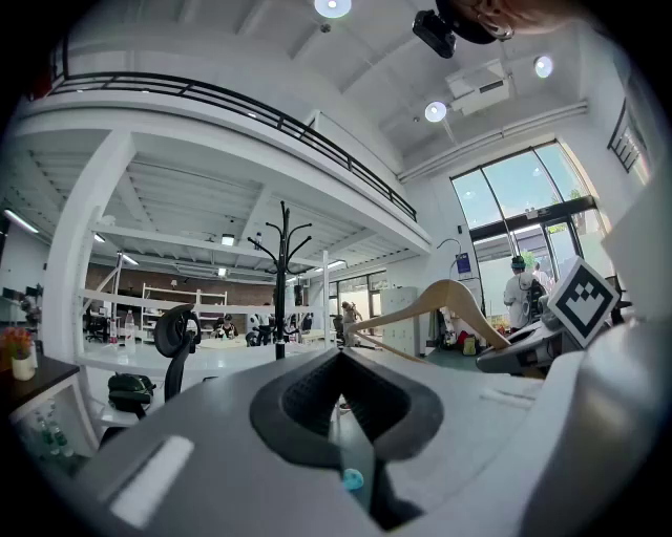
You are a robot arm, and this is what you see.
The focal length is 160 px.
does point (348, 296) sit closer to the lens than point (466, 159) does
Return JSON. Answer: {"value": false}
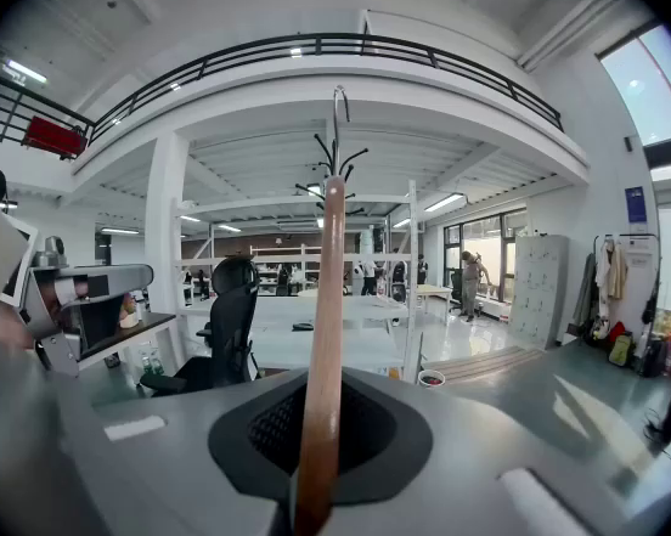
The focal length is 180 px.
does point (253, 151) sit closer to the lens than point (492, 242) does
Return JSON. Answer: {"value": true}
